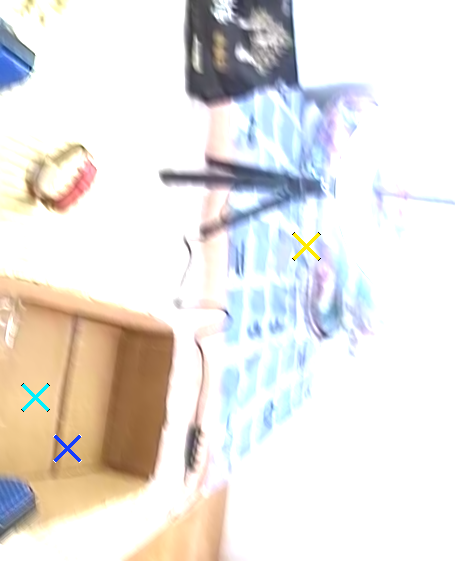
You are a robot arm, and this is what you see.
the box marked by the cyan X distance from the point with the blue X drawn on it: 7.0 centimeters
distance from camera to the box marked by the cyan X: 35.8 centimeters
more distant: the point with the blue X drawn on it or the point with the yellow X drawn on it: the point with the yellow X drawn on it
